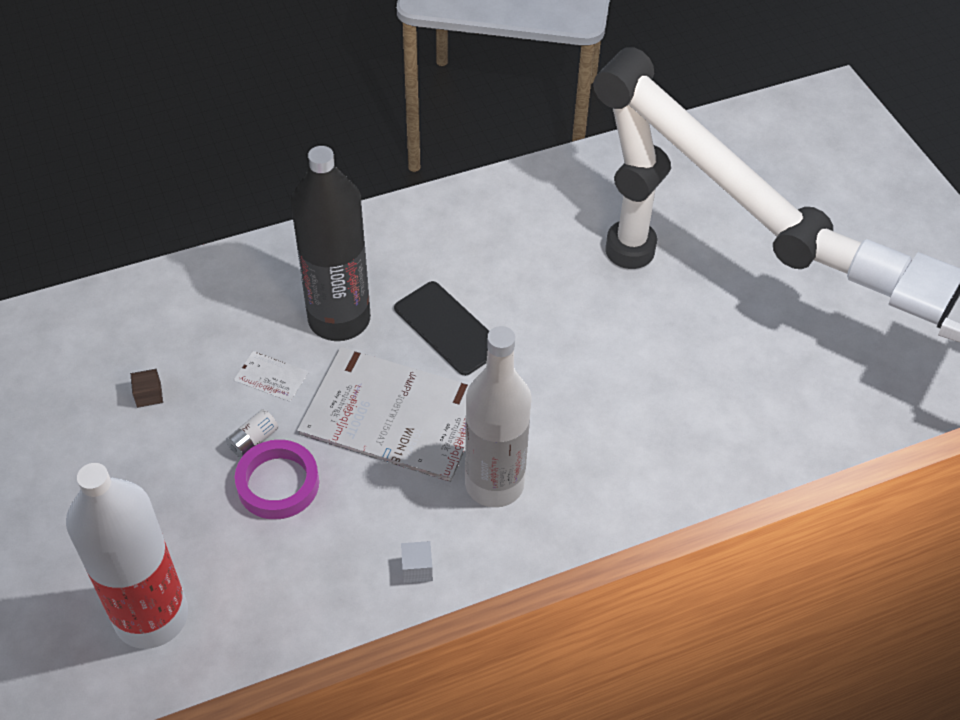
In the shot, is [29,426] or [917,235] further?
[917,235]

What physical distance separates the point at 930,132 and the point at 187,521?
2282 millimetres

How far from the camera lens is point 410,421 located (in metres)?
1.707

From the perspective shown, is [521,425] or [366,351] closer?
[521,425]

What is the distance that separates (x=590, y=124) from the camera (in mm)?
3201

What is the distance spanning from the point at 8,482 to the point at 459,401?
58.2 cm

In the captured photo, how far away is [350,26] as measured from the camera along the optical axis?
3408 mm

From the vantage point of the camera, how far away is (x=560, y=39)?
106.72 inches

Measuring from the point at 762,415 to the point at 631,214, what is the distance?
330 millimetres

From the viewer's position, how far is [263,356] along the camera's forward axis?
1778mm

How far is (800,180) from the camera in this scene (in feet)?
6.542

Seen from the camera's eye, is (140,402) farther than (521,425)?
Yes

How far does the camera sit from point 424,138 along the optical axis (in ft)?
10.378

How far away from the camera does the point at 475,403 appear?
149.5 centimetres

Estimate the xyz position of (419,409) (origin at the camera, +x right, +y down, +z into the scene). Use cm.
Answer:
(-7.9, 6.5, 171.9)

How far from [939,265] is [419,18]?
4.735ft

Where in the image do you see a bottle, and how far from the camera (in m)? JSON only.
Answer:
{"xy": [497, 426], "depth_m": 1.497}

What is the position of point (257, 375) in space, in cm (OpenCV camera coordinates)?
(-29.9, 2.1, 175.9)
